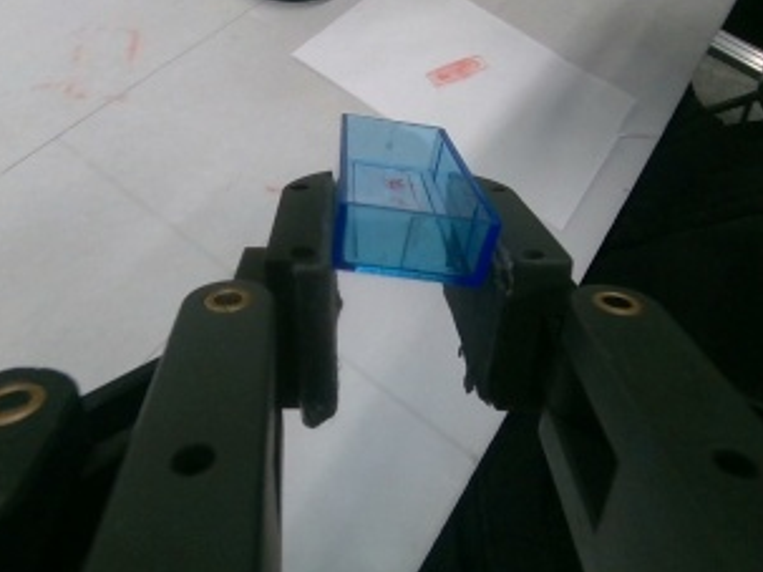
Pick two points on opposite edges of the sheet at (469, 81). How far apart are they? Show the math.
Actual size: about 14.6 cm
Endpoints: (357, 7), (601, 168)
Size in the image = sqrt((601 - 357)^2 + (168 - 7)^2) = 292 px
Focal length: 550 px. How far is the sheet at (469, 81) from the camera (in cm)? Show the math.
Depth = focal length * actual size / size in the image = 550 * 14.6 / 292 = 27.5 cm
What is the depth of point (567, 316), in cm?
8.1
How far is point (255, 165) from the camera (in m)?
0.22
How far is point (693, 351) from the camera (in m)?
0.07
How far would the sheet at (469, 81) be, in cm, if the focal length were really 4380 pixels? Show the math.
Depth = focal length * actual size / size in the image = 4380 * 14.6 / 292 = 219.0 cm
